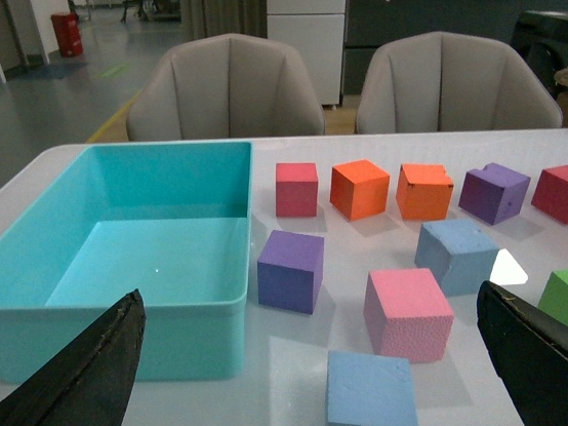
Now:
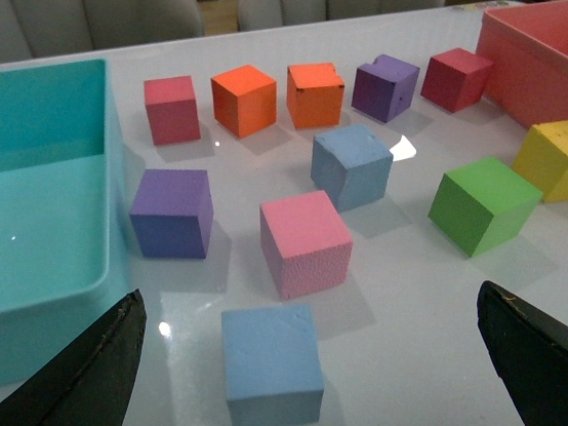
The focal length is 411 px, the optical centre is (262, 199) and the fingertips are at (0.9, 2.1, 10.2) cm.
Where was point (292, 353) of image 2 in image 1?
[390, 396]
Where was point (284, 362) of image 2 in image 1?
[382, 402]
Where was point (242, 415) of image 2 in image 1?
out of view
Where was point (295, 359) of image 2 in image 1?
[393, 402]
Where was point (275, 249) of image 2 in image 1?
[379, 310]
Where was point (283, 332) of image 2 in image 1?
[383, 378]
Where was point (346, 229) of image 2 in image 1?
[447, 305]
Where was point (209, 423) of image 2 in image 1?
out of view
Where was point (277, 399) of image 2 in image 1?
out of view
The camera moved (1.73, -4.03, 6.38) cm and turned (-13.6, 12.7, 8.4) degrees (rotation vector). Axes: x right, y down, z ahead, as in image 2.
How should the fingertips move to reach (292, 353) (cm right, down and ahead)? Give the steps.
In image 1: (390, 396)
Lens distortion: small
Without the rotation = (390, 396) rotated by (13.6, -12.7, -8.4) degrees = (307, 269)
Parallax in y = 269 - 353 = -84 px
Pixels from centre = 269 - 199 = 70 px
Depth = (focal length · move down - pixels from centre · move ahead) / parallax = (411 · (-4.03) - 70 · 6.38) / (-84) = (-1656.33 - 446.6) / (-84) = -2102.93 / (-84) = 25.0 cm
Right of the camera = (x - centre x) · depth / focal length = (292 - 262) · 25.0 / 411 = 1.8 cm
Down from the camera = (y - centre y) · depth / focal length = (353 - 199) · 25.0 / 411 = 9.4 cm
Offset = (right, down, depth) - fingertips = (1.8, 9.4, 25.0) - (0.9, 2.1, 10.2) = (0.9, 7.3, 14.8) cm
Would the fingertips close on that exact spot? no
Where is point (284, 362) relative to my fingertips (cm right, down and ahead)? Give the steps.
In image 1: (382, 402)
Lens distortion: small
Without the rotation = (382, 402) rotated by (13.6, -12.7, -8.4) degrees = (300, 275)
Parallax in y = 275 - 362 = -87 px
Pixels from centre = 275 - 199 = 76 px
Depth = (focal length · move down - pixels from centre · move ahead) / parallax = (411 · (-4.03) - 76 · 6.38) / (-87) = (-1656.33 - 484.88) / (-87) = -2141.21 / (-87) = 24.6 cm
Right of the camera = (x - centre x) · depth / focal length = (284 - 262) · 24.6 / 411 = 1.3 cm
Down from the camera = (y - centre y) · depth / focal length = (362 - 199) · 24.6 / 411 = 9.8 cm
Offset = (right, down, depth) - fingertips = (1.3, 9.8, 24.6) - (0.9, 2.1, 10.2) = (0.4, 7.7, 14.4) cm
Would the fingertips close on that exact spot? no
